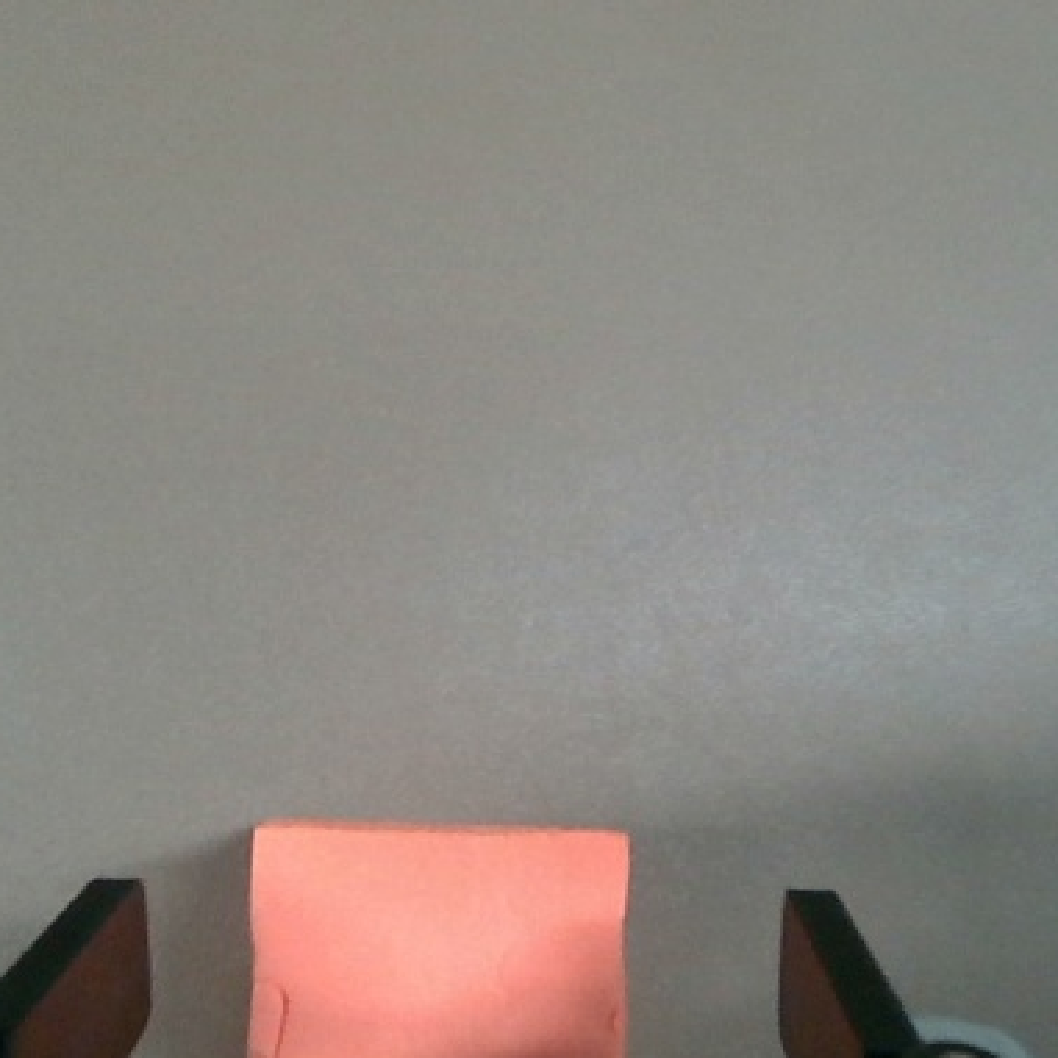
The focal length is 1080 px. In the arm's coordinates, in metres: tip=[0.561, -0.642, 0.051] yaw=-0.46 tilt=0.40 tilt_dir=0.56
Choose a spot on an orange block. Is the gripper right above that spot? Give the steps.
Orange block: pixel (434, 1031)
Going straight down, the gripper lands at: (466, 952)
Offset right in the picture ≈ -0.005 m
Offset up in the picture ≈ -0.010 m
Picture right, in the arm's axes = (cos(yaw), sin(yaw)) = (cos(-0.46), sin(-0.46)) = (0.896, -0.444)
Picture up, in the arm's axes = (-sin(yaw), cos(yaw)) = (0.444, 0.896)
Move = offset right · picture right + offset up · picture up = -0.005 · (0.896, -0.444) + (-0.010) · (0.444, 0.896) = (-0.009, -0.007) m
Goal = tip + move = (0.561, -0.642) + (-0.009, -0.007) = (0.552, -0.649) m
Length of the move = √((-0.009)² + (-0.007)²) = 0.011 m
Lined up (within 0.02 m)? 0.011 < 0.02, so yes
